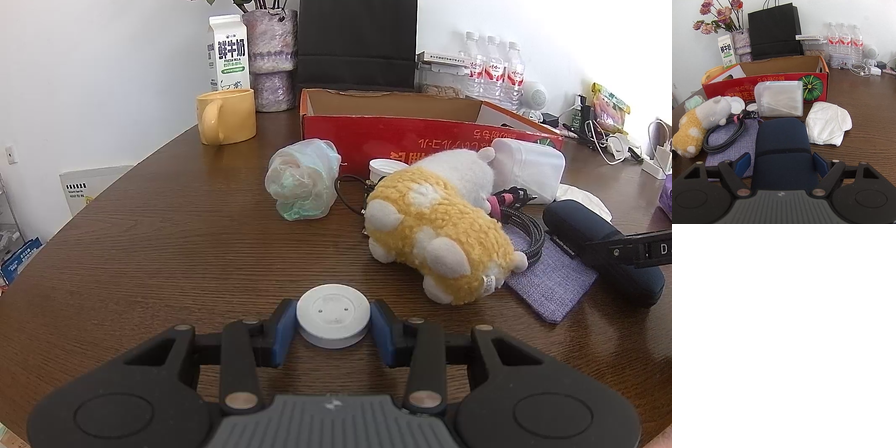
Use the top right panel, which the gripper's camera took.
Q: How far does point (824, 52) sit from the navy zip case at (781, 138)? Use inches.
A: ~20.7 inches.
Q: The white crumpled cloth at (828, 127) to the purple pouch at (733, 143), how far? Use inches.
A: ~5.9 inches.
Q: distance from camera to the purple pouch at (733, 143)? Use inches.
A: ~7.3 inches.
